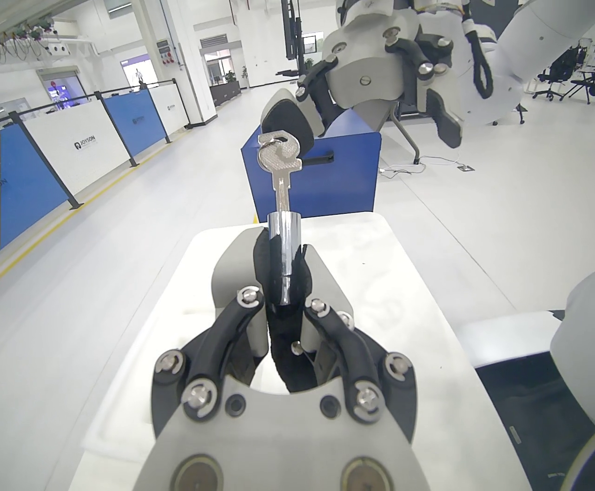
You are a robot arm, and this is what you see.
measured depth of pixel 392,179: 2.14 metres
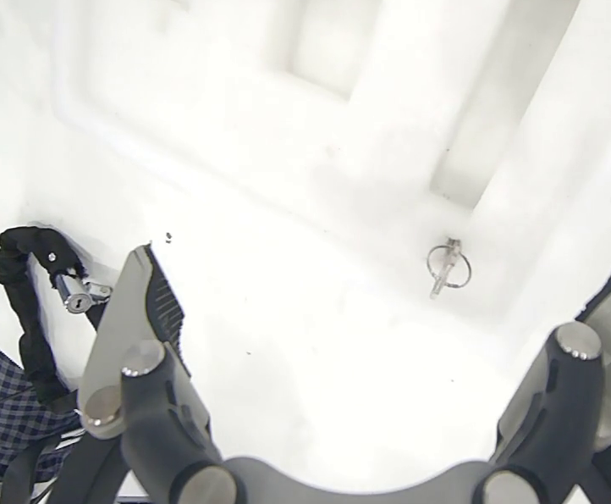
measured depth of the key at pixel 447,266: 0.18 metres
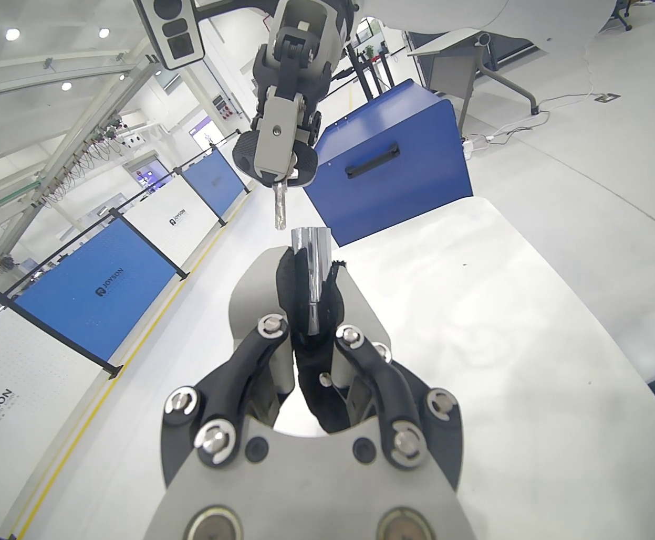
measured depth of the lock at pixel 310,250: 0.12 metres
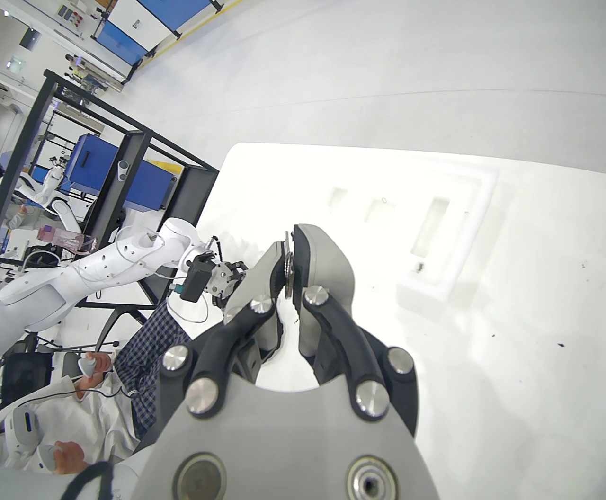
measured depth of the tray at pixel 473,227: 0.31 metres
